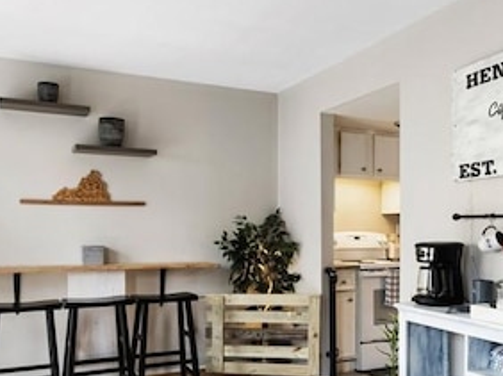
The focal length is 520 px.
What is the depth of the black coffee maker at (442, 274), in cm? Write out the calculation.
Edges: (438, 241), (438, 306)
Real span ≈ 34.2 cm
Span in the image = 306 - 241 = 65 px
Depth = focal length * real span / span in the image = 520 * 34.2 / 65 = 273.6 cm
